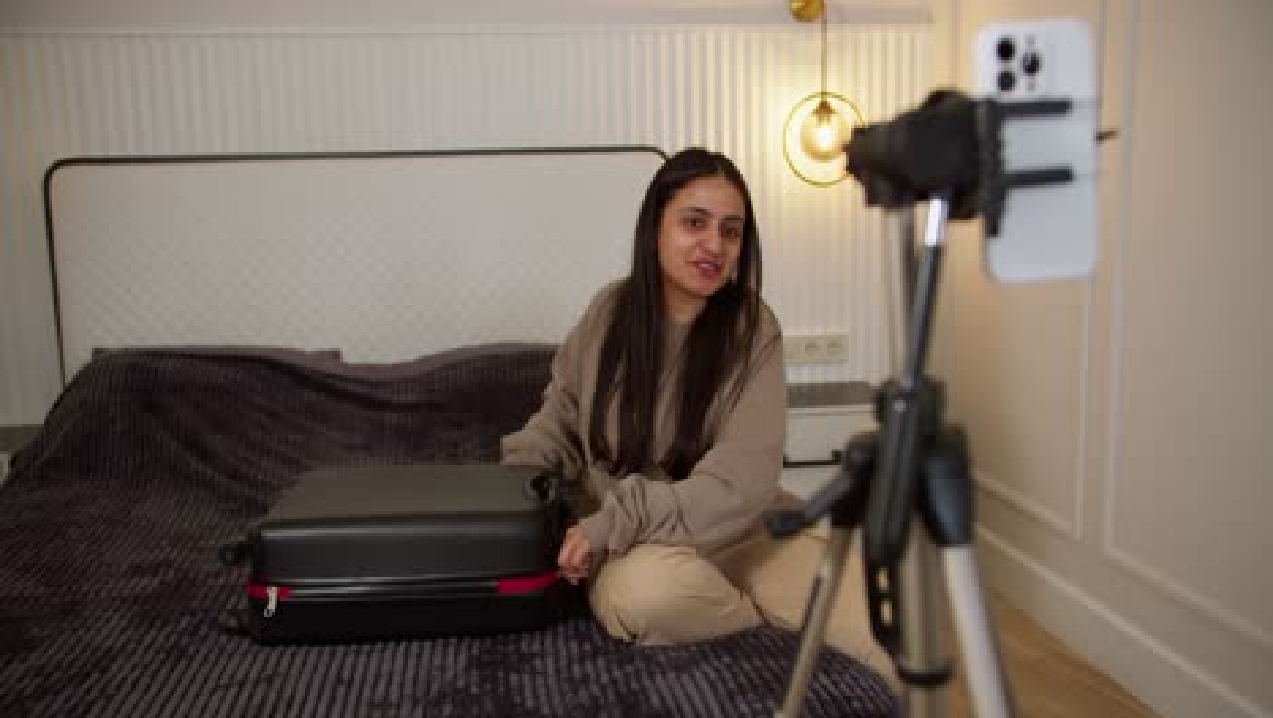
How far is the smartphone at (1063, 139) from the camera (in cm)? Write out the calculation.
Edge pixels: (1032, 19), (1045, 282)
True size parallel to the image plane ≈ 22.0 cm
Size in pixels = √((1045 - 1032)² + (282 - 19)²) = 263 px
Focal length ≈ 1070 px
Depth = focal length · true size / size in pixels = 1070 · 22.0 / 263 = 89.5 cm
